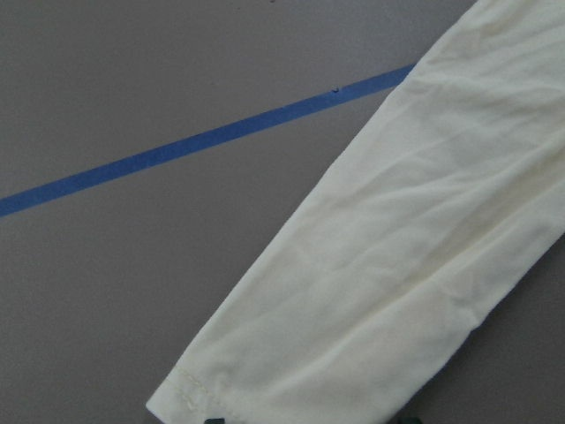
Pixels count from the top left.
(1) the depth at the point at (276, 249)?
Solution: That's 188 mm.
(2) Tell me if the point at (479, 344) is farther away than the point at (538, 165). (yes/no)
Solution: No
(3) I want to know how far the point at (376, 242) is from the camera.
Solution: The camera is 189 mm from the point at (376, 242).
(4) Distance of the point at (376, 242) relative to the point at (10, 199)?
Solution: They're about 181 mm apart.
(5) Range to the point at (494, 78)?
Solution: It's roughly 224 mm from the lens.
(6) Could you estimate how far the point at (407, 207) is from the camera?
Solution: Depth: 195 mm.
